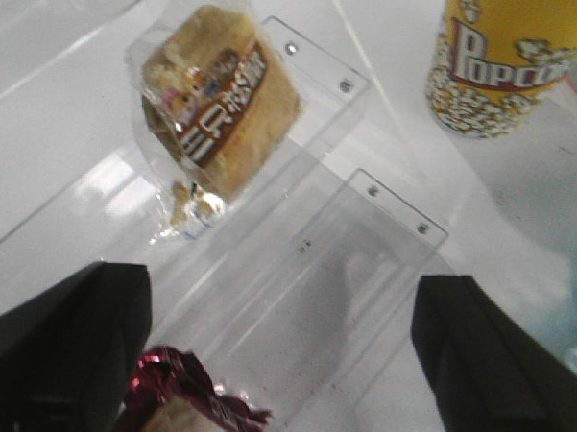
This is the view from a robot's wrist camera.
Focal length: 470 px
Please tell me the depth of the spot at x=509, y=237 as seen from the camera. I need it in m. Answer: 0.360 m
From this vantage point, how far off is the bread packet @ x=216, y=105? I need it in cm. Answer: 20.5 cm
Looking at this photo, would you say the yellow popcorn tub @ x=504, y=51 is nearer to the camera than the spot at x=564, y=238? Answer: yes
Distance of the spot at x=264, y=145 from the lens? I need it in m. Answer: 0.247 m
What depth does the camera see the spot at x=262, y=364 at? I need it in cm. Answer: 32.9 cm
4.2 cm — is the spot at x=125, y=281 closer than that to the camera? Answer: no
